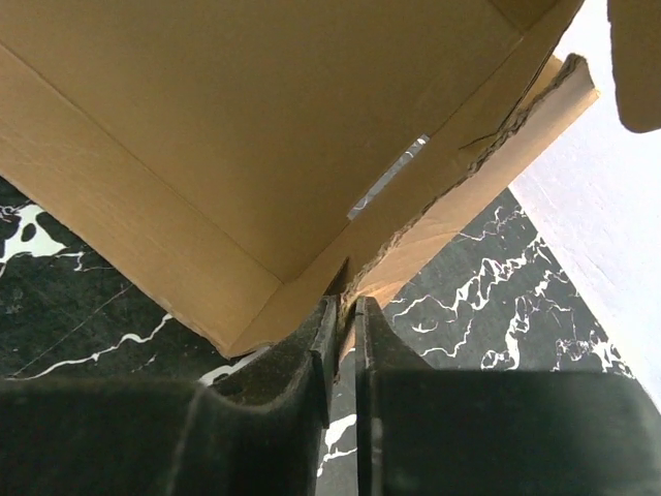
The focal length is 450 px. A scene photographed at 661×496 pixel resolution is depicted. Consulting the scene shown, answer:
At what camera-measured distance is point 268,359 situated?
0.09 meters

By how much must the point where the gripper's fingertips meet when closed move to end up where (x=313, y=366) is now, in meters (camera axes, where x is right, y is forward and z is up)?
(-0.009, -0.052, -0.006)

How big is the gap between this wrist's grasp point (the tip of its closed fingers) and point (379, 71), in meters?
0.11

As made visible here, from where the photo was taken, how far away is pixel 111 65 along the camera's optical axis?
0.727 feet

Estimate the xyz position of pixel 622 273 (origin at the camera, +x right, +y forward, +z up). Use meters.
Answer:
(0.311, 0.450, -0.027)

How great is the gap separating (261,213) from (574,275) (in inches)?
15.93

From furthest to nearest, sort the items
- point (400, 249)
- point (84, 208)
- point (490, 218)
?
point (490, 218), point (84, 208), point (400, 249)

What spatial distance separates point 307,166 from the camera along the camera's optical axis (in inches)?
8.42

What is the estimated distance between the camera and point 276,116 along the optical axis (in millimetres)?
210

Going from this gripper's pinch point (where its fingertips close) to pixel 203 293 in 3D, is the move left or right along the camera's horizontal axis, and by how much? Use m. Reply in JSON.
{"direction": "left", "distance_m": 0.066}

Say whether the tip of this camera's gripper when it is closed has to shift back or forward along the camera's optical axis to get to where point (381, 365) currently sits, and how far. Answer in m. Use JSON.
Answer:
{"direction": "back", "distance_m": 0.064}

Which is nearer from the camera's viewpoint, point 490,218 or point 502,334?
point 502,334

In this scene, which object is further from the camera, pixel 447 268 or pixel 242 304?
pixel 447 268

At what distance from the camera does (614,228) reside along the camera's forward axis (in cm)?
44.7

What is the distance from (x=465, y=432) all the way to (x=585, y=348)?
18.54 inches

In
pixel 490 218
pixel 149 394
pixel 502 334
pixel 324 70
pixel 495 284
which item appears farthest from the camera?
pixel 490 218

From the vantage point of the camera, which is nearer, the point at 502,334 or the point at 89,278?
the point at 89,278

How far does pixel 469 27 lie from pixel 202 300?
0.17 metres

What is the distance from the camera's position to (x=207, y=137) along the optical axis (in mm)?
222

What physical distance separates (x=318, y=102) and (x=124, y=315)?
0.435 feet

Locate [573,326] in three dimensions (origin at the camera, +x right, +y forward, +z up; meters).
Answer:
(0.248, 0.435, -0.080)

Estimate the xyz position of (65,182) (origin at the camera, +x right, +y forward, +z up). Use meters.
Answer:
(-0.124, 0.220, 0.031)

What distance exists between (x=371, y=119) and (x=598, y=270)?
391 mm

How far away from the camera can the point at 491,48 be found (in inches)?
7.10

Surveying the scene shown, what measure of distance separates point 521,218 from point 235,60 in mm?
387

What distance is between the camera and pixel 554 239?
0.49 meters

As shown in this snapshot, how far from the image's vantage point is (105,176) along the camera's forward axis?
227mm
